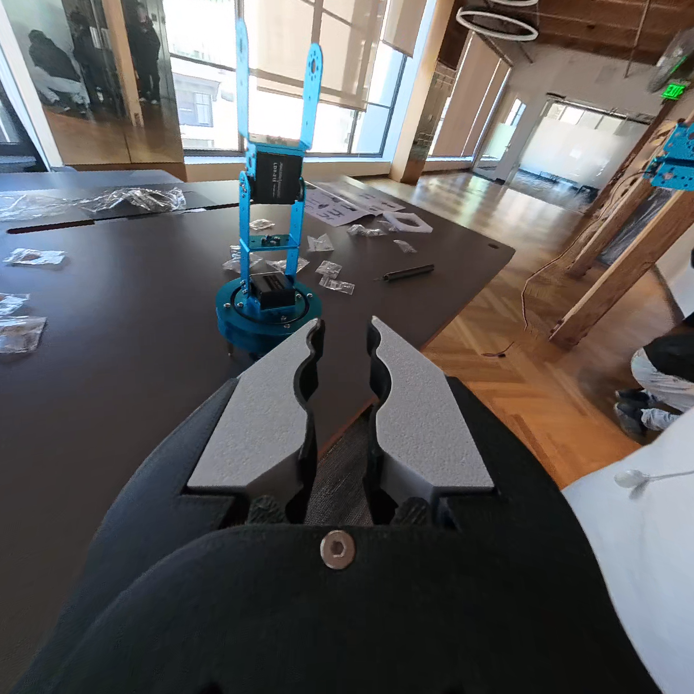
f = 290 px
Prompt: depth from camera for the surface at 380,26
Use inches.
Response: ~173.5 in

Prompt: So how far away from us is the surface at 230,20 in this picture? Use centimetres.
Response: ~306.6 cm

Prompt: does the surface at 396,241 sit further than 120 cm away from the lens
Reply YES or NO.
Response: NO

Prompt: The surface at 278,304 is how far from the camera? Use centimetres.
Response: ~32.9 cm

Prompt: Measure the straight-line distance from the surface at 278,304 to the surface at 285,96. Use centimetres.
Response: ~506.1 cm

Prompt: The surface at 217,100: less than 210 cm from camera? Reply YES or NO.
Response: NO

